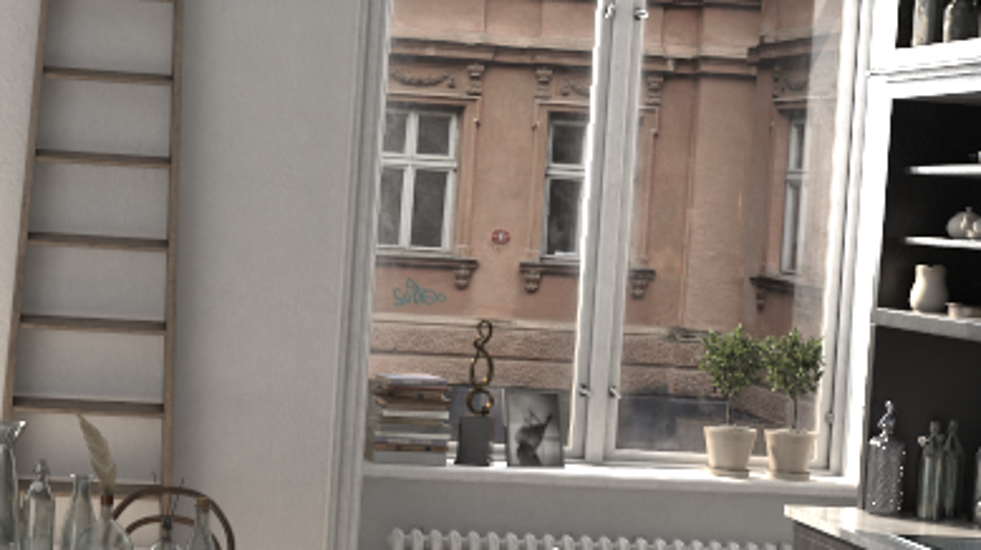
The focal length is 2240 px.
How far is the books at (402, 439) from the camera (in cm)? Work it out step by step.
Opposite edges: (365, 441), (449, 441)
Real span ≈ 28.1 cm
Span in the image = 449 − 365 = 84 px
Distance from the camera = focal length × real span / span in the image = 2240 × 28.1 / 84 = 749.3 cm
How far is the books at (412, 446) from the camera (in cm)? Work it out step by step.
Opposite edges: (365, 446), (449, 444)
Real span ≈ 28.3 cm
Span in the image = √((449 − 365)² + (446 − 444)²) = 84 px
Distance from the camera = focal length × real span / span in the image = 2240 × 28.3 / 84 = 754.7 cm
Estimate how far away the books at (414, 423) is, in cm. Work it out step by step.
Opposite edges: (367, 426), (452, 427)
Real span ≈ 28.5 cm
Span in the image = √((452 − 367)² + (427 − 426)²) = 85 px
Distance from the camera = focal length × real span / span in the image = 2240 × 28.5 / 85 = 751.1 cm
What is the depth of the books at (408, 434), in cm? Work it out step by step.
Opposite edges: (367, 437), (450, 435)
Real span ≈ 27.8 cm
Span in the image = √((450 − 367)² + (437 − 435)²) = 83 px
Distance from the camera = focal length × real span / span in the image = 2240 × 27.8 / 83 = 750.3 cm
